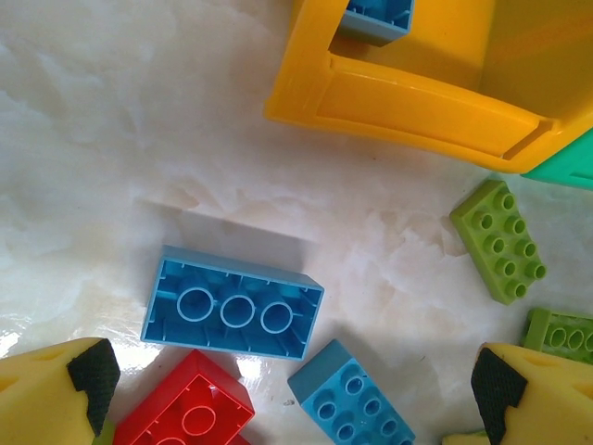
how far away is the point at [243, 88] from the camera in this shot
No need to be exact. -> The camera sees the point at [243, 88] at a depth of 147 mm.
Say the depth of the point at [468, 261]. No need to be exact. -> The distance between the lens and the point at [468, 261] is 198 mm.
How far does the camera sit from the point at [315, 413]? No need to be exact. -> In this image, the depth of the point at [315, 413] is roughly 160 mm.
